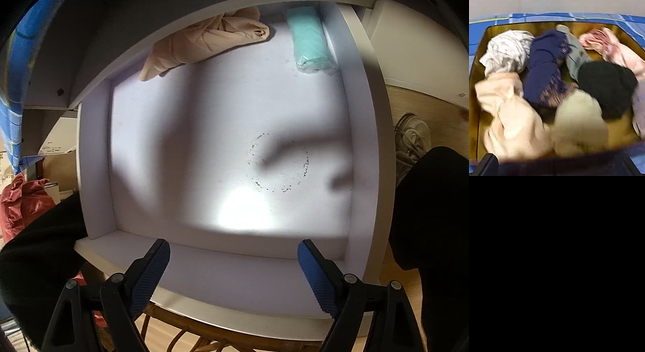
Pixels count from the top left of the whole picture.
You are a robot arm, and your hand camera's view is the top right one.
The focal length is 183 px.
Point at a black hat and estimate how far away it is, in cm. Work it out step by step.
Pixel: (608, 82)
Opposite edges: (590, 61), (630, 109)
Size in the image = sqrt((630 - 590)**2 + (109 - 61)**2) = 62 px
Physical size ~ 8.7 cm
Distance from the camera = focal length * physical size / size in the image = 183 * 8.7 / 62 = 25.7 cm
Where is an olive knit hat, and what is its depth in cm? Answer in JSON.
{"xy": [579, 127], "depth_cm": 18.9}
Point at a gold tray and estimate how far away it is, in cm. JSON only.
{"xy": [470, 106], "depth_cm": 19.9}
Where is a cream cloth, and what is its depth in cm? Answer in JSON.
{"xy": [512, 118], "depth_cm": 19.1}
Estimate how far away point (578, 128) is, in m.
0.188
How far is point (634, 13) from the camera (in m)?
0.555
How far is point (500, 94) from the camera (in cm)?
21.7
